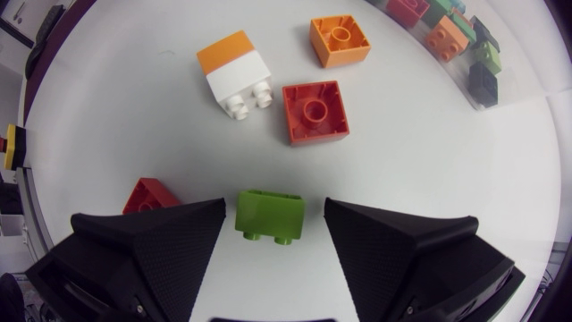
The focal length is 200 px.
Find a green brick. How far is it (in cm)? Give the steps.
Pixel: (267, 222)
Edges: (236, 212), (302, 222)
Apparent size = √((302 − 236)² + (222 − 212)²) = 67 px
Real size ≈ 3.1 cm
Depth = focal length × real size / apparent size = 200 × 3.1 / 67 = 9.3 cm
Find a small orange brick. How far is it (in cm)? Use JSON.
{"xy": [340, 40], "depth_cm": 11.3}
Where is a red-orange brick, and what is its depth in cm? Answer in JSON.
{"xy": [315, 113], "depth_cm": 11.6}
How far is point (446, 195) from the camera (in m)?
0.11
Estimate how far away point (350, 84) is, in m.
0.13
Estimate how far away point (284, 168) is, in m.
0.12
